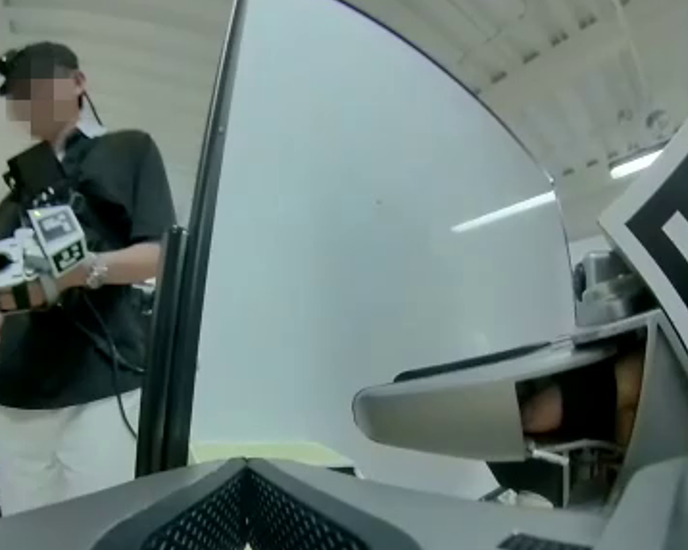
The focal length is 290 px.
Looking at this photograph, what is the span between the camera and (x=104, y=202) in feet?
1.471

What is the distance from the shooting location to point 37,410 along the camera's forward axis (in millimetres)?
339

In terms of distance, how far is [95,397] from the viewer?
0.408 meters

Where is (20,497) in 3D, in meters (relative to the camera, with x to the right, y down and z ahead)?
(-0.707, 0.513, 0.268)

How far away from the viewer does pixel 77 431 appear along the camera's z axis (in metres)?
0.371

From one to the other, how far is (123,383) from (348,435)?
49.5 centimetres

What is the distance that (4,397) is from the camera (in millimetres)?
311

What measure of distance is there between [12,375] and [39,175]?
0.480 meters

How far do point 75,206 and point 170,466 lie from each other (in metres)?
0.551

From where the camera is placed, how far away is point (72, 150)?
45.3 centimetres

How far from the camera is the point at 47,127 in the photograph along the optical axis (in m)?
0.433

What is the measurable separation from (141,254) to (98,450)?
433 mm

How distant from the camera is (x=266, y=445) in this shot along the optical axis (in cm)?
22.2

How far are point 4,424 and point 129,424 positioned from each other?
13.07 inches

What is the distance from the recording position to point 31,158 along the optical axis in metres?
0.419

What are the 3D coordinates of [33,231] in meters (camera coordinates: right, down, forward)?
(-0.375, -0.072, 0.229)

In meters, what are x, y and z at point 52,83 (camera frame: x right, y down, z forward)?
(-0.622, -0.497, 0.403)

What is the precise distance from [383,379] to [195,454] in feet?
0.714
